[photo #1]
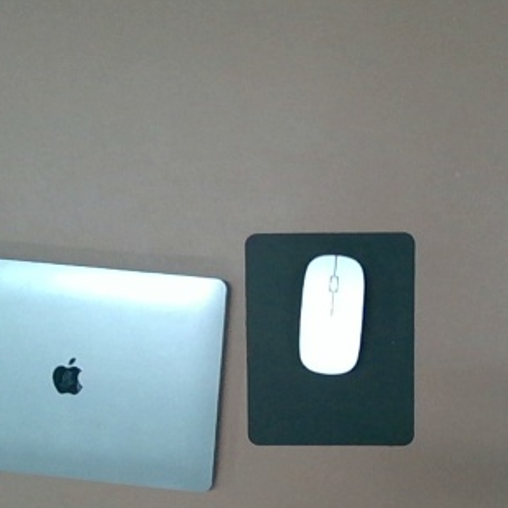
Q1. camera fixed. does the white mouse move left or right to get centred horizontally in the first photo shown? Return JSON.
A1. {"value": "left"}

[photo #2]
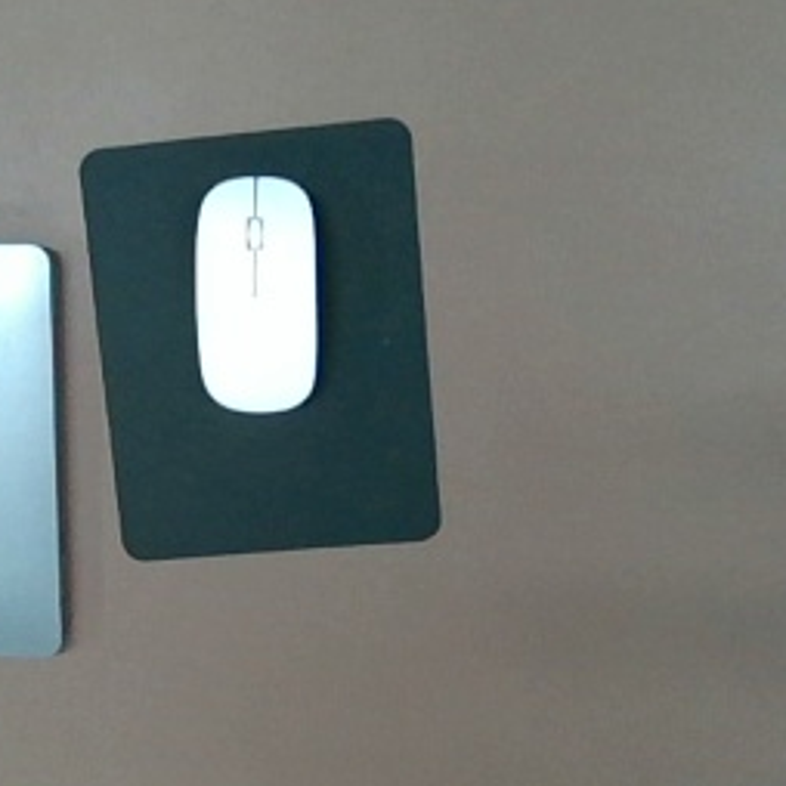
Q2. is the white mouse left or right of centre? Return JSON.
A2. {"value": "left"}

